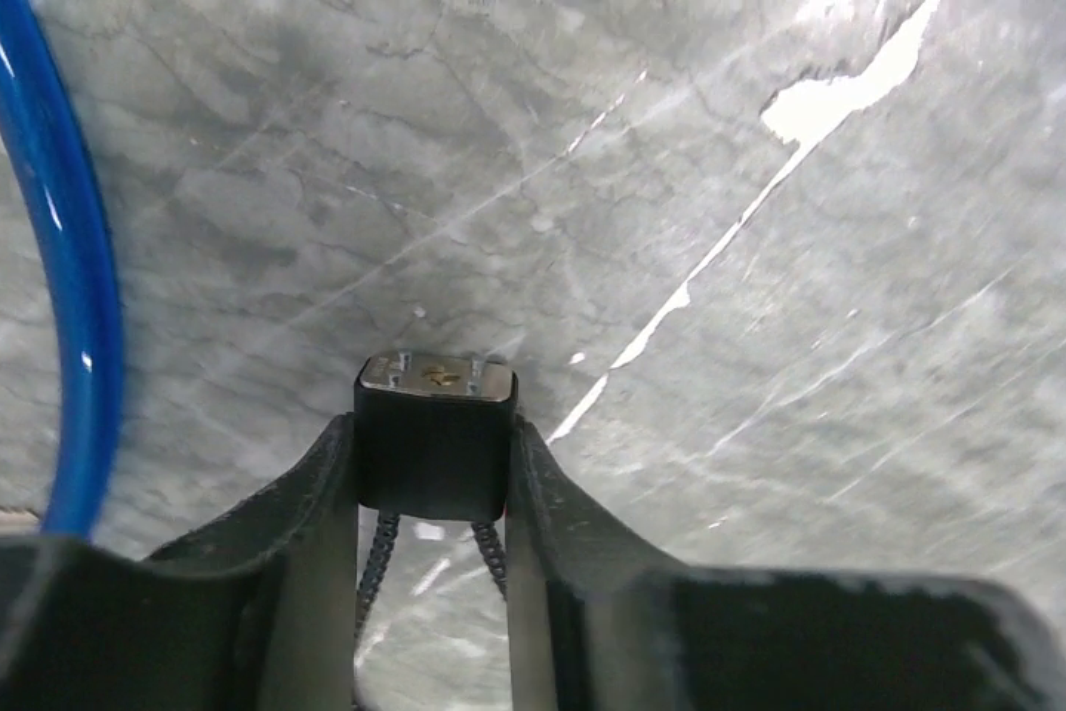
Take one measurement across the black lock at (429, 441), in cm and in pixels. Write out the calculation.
Actual span ≈ 3.5 cm
Edges: (421, 518), (440, 356)
Span in the image = √((440 - 421)² + (518 - 356)²) = 163 px
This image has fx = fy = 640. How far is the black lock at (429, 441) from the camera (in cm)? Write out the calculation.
Distance from the camera = focal length · actual span / span in the image = 640 · 3.5 / 163 = 13.7 cm
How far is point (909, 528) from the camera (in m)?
0.159
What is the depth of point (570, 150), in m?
0.125
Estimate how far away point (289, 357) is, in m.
0.146
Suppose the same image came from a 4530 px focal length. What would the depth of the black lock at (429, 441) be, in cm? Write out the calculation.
Distance from the camera = focal length · actual span / span in the image = 4530 · 3.5 / 163 = 97.3 cm
